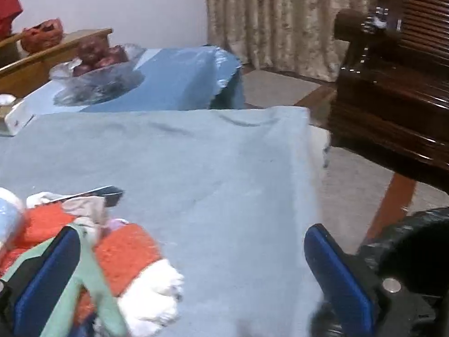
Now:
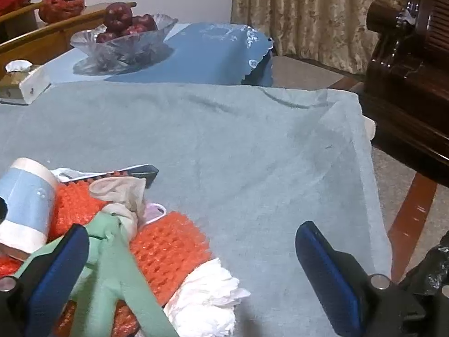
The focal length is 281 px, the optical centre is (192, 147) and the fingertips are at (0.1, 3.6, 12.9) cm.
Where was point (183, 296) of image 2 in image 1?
[134, 286]
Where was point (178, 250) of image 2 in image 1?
[132, 252]
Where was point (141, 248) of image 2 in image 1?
[102, 251]
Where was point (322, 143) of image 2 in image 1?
[265, 158]
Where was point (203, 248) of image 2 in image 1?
[153, 251]
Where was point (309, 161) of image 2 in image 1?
[252, 175]
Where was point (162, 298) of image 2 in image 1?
[116, 287]
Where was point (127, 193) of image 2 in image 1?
[91, 209]
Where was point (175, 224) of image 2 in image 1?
[132, 233]
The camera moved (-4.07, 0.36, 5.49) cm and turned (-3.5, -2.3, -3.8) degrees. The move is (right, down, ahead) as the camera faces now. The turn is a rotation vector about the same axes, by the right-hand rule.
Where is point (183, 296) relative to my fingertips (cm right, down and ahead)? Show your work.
Match in image 1: (134, 286)
Lens distortion: too large to triangulate
Depth ≈ 16.2 cm
Right of the camera ≈ -0.5 cm
Down from the camera ≈ 9.5 cm
From the fingertips = (right, down, depth) - fingertips = (-0.5, 9.5, 16.2) - (0.1, 3.6, 12.9) = (-0.6, 5.9, 3.3) cm
Between the fingers? no
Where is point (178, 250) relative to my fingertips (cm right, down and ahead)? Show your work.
Match in image 1: (132, 252)
Lens distortion: too large to triangulate
Depth ≈ 18.6 cm
Right of the camera ≈ -0.9 cm
Down from the camera ≈ 7.1 cm
From the fingertips = (right, down, depth) - fingertips = (-0.9, 7.1, 18.6) - (0.1, 3.6, 12.9) = (-1.0, 3.5, 5.7) cm
Between the fingers? no
